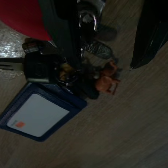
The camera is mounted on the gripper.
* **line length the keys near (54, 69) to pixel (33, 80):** 2.3 cm
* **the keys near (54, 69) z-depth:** 14.0 cm
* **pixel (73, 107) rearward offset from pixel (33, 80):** 4.3 cm
